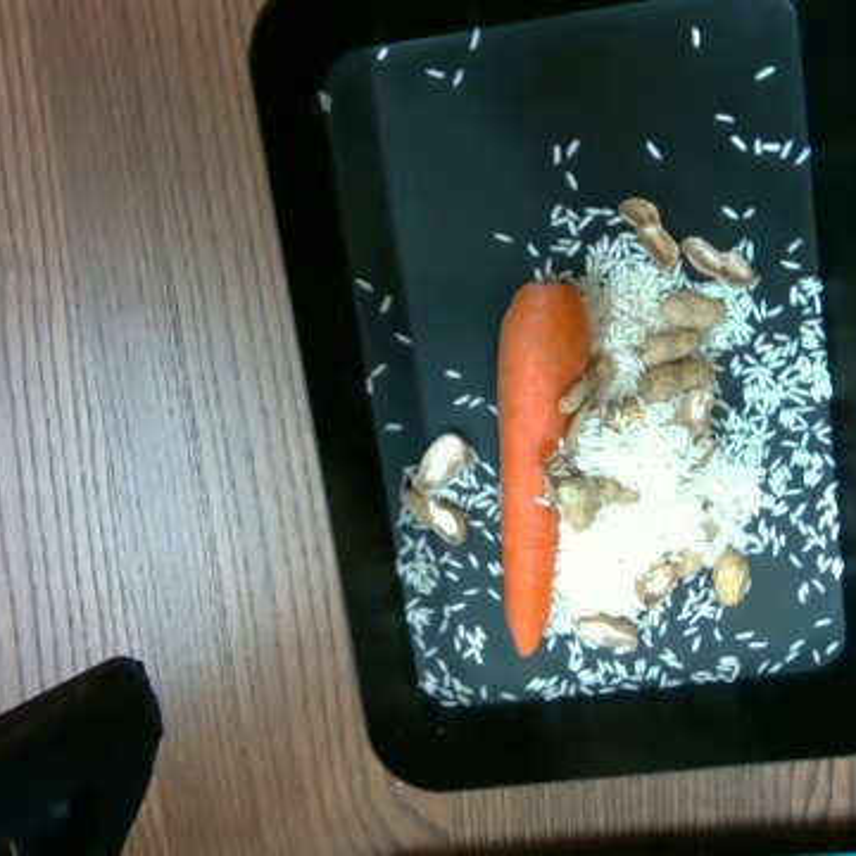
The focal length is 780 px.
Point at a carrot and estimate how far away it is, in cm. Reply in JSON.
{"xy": [538, 464], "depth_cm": 26.4}
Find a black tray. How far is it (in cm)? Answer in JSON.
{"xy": [329, 357], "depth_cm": 28.3}
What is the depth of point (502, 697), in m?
0.304
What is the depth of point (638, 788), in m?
0.309
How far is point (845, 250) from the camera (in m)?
0.269
